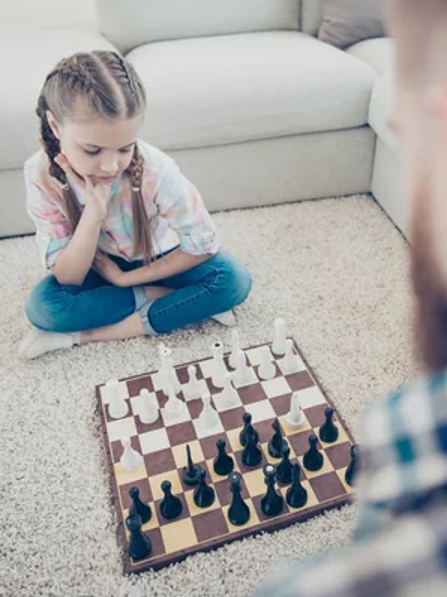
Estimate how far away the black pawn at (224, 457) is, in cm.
128.5
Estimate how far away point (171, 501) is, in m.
1.203
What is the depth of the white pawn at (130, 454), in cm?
130.4
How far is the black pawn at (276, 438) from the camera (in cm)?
131.3
